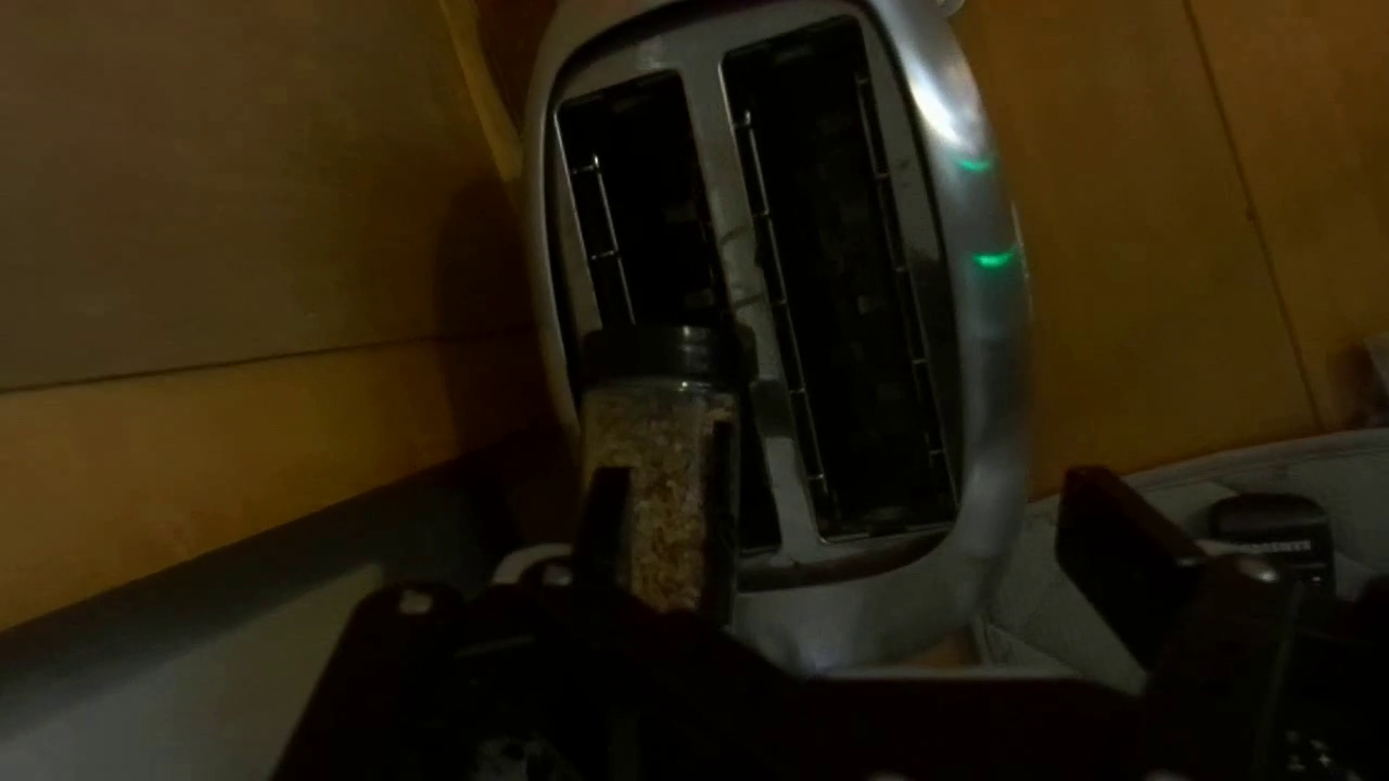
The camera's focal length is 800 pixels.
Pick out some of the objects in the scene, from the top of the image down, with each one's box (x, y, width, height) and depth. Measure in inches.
silver toaster: [524, 0, 505, 671]; 9.4 in
black plastic object: [723, 17, 233, 520]; 8.7 in
black plastic object: [581, 325, 162, 63]; 8.1 in
grey quilted mat: [977, 428, 412, 264]; 14.8 in
black plastic object: [1209, 494, 126, 96]; 13.1 in

